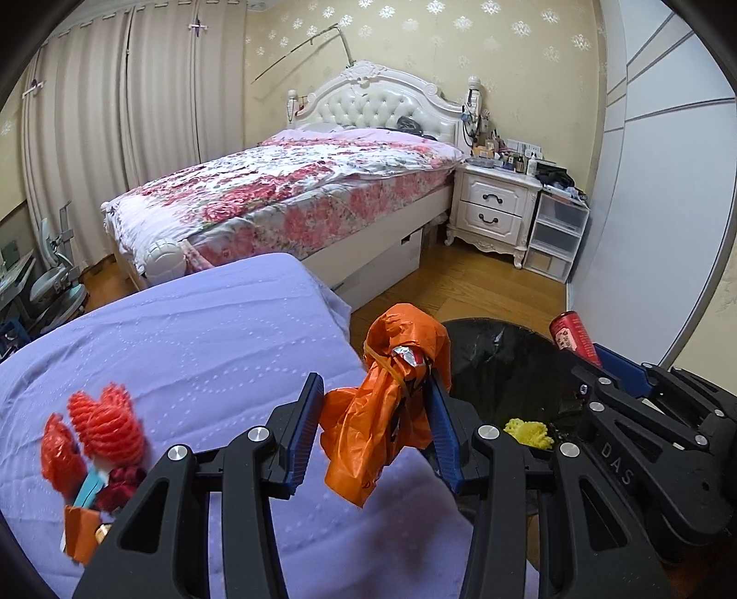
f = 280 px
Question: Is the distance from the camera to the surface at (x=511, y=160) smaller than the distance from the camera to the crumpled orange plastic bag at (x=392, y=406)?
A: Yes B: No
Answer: B: No

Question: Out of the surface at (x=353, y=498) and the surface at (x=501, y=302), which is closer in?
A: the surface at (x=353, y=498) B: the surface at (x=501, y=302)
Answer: A: the surface at (x=353, y=498)

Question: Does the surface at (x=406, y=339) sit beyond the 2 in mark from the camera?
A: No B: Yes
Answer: B: Yes

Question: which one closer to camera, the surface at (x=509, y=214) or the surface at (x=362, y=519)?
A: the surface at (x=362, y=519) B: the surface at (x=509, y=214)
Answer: A: the surface at (x=362, y=519)

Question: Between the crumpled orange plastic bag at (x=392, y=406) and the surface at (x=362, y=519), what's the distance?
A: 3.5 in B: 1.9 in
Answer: A: 3.5 in

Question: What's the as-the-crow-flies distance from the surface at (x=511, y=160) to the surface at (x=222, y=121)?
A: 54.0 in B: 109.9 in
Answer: B: 109.9 in

